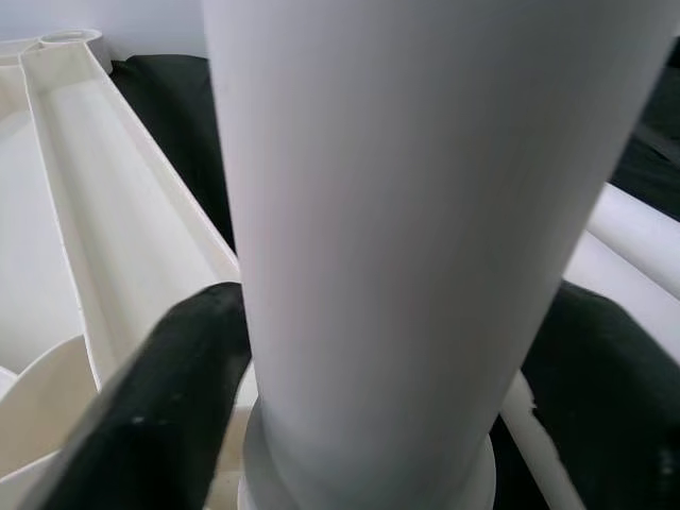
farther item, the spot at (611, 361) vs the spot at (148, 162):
The spot at (148, 162)
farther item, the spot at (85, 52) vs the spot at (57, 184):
The spot at (85, 52)
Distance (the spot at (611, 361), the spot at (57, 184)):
23.9 cm
